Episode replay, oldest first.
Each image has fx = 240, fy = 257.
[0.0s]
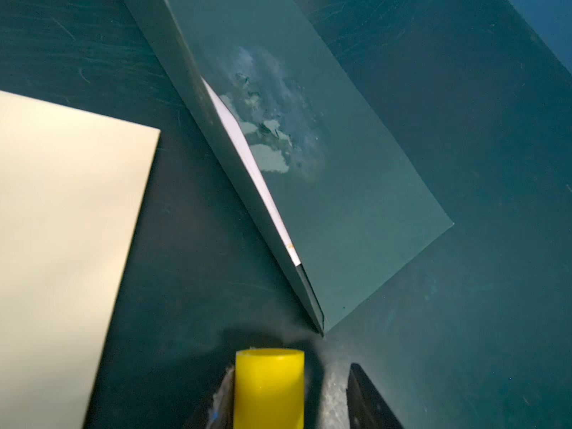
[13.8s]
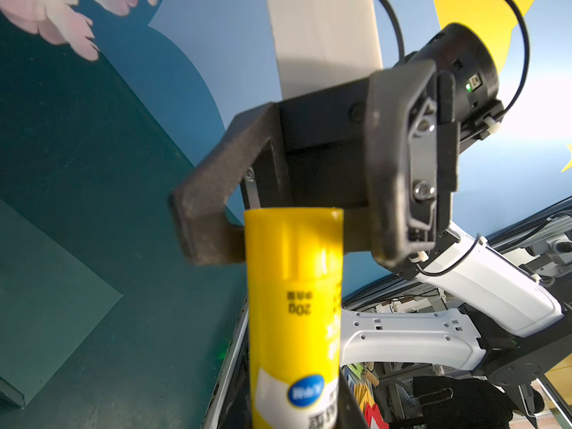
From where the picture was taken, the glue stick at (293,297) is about sixty-one millimetres away.
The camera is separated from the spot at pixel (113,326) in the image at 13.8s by two hundred forty-seven millimetres.
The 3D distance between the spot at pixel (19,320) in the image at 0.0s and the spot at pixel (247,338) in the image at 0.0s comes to seventy-nine millimetres.
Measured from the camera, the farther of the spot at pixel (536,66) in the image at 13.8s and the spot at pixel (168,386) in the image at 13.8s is the spot at pixel (536,66) in the image at 13.8s.
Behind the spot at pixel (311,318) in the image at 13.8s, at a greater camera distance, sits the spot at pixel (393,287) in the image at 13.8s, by five hundred fifty-four millimetres.
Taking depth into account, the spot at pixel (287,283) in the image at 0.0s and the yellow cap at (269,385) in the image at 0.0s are forty-one millimetres apart.
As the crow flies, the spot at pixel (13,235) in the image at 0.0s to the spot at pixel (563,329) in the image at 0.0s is two hundred ninety-one millimetres.
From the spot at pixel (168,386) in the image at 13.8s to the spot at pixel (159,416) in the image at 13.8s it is twenty-six millimetres.
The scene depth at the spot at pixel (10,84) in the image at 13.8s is two hundred eighty-one millimetres.
